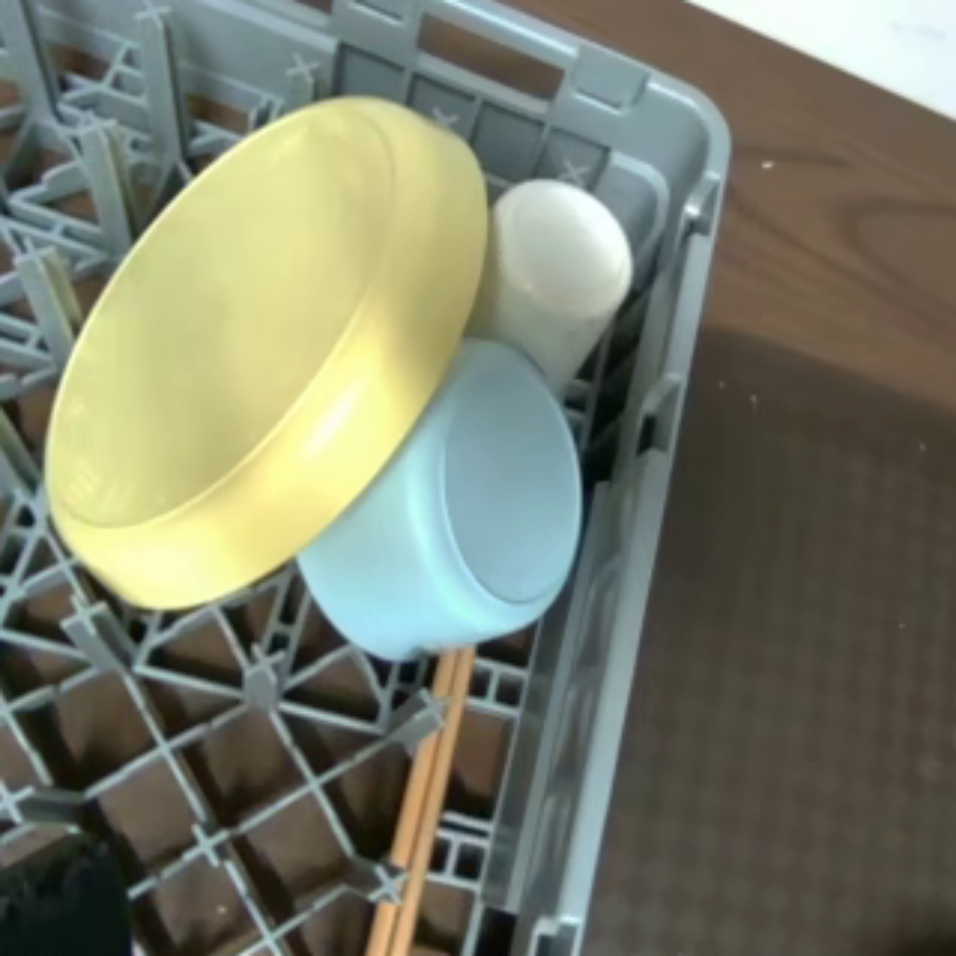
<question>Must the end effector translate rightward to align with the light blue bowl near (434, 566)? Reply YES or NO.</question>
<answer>NO.</answer>
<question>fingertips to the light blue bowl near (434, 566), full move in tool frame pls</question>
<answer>Left 0.045 metres; down 0.070 metres; forward 0.197 metres.</answer>
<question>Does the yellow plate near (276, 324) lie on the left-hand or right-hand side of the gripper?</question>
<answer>Left.</answer>
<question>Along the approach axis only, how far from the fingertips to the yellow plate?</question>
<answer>0.200 metres.</answer>
